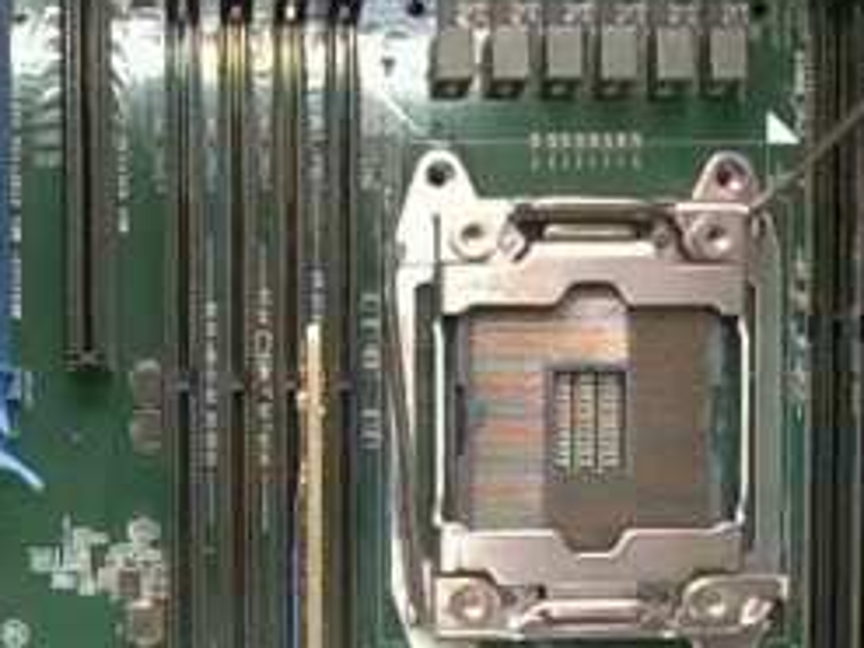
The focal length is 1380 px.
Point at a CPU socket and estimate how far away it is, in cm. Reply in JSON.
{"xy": [582, 446], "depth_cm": 26.7}
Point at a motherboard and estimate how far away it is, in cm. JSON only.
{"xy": [264, 411], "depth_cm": 26.6}
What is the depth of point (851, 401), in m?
0.268
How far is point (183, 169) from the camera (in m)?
0.265
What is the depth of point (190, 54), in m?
0.264
